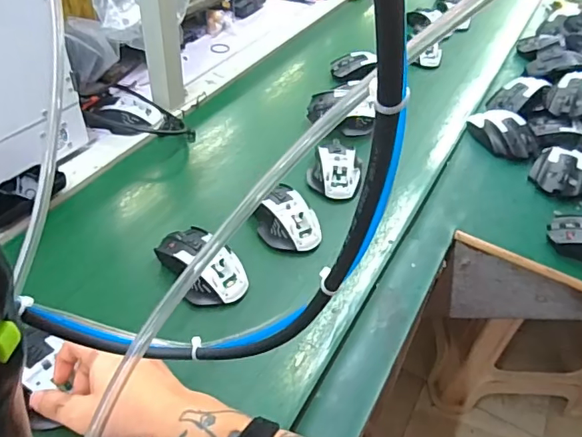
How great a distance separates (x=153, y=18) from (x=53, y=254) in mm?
361

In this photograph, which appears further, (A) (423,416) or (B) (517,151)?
(A) (423,416)

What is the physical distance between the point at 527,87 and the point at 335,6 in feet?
1.77

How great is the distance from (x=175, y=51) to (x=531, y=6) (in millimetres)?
1566

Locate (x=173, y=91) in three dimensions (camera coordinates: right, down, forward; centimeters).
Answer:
(-18.4, -19.9, 79.6)

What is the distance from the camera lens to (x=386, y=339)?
53.0 centimetres

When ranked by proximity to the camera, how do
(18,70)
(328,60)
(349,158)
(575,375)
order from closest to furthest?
1. (18,70)
2. (349,158)
3. (328,60)
4. (575,375)

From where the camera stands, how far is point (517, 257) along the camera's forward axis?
2.093ft

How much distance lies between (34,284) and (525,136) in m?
0.70

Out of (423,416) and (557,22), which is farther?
(423,416)

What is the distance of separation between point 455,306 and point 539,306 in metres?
0.11

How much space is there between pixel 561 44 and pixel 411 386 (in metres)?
0.88

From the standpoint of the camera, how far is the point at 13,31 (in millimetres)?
577

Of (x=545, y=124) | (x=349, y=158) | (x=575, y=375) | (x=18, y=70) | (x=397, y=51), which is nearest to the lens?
(x=397, y=51)

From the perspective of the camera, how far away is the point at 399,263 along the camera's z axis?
0.61 metres

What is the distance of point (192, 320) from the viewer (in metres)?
0.54

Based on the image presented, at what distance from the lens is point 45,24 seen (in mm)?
598

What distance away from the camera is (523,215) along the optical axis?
69.7 cm

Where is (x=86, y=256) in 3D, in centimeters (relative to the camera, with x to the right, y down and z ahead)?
(-23.5, 4.4, 58.5)

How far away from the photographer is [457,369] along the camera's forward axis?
1.24 metres

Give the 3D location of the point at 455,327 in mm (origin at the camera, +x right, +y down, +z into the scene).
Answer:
(394, 261, 1219)

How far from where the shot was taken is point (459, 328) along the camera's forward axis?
3.955ft

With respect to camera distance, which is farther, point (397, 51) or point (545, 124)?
point (545, 124)
